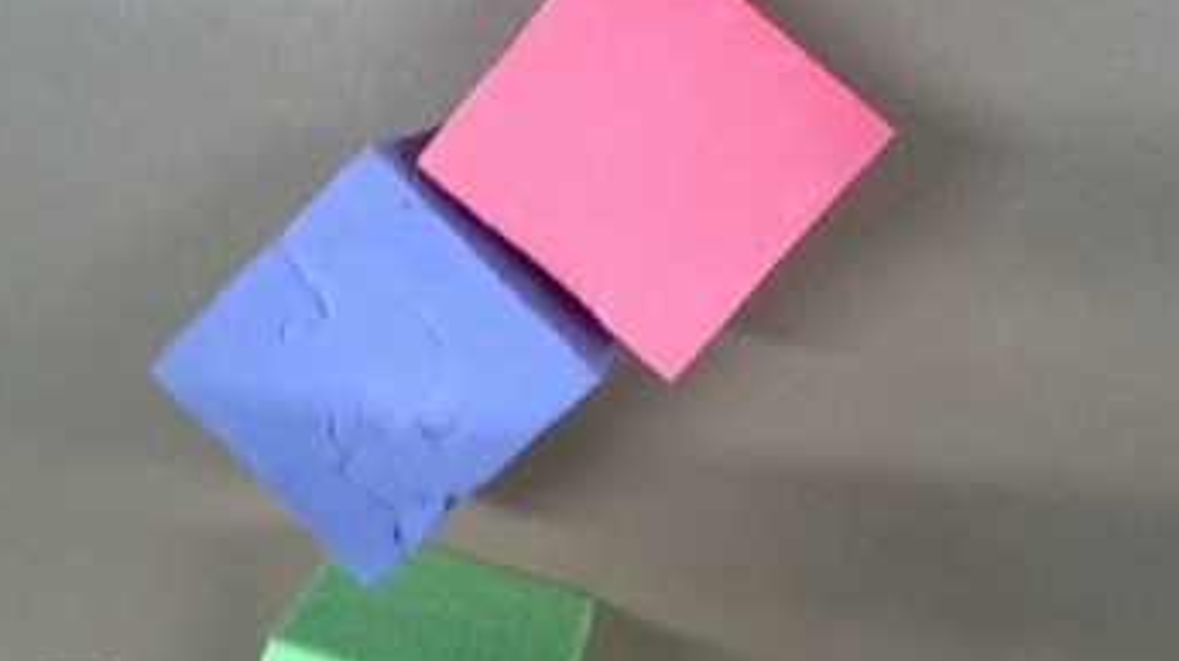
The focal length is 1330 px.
What is the camera-frame offset (left/right, up/down, forward/back) of the pink block seen at [649, 142] relative to the purple block seen at [385, 357]? Use inches. Right 1.9 inches, then up 1.5 inches, then back 0.5 inches.
width of the pink block seen at [649, 142] less than 1.1 inches? (yes/no) No.
Does the purple block seen at [385, 357] span more than 3 inches in width? (yes/no) No.
